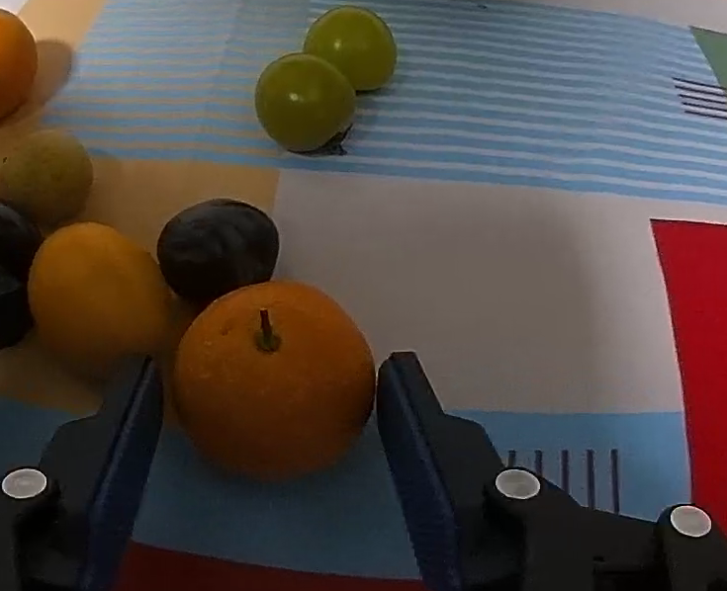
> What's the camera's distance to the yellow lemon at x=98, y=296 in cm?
12.1
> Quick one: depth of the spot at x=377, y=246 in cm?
16.0
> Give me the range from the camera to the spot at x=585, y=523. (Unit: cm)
7.4
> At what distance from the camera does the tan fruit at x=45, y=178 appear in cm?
14.1
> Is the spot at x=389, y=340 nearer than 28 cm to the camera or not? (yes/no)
yes
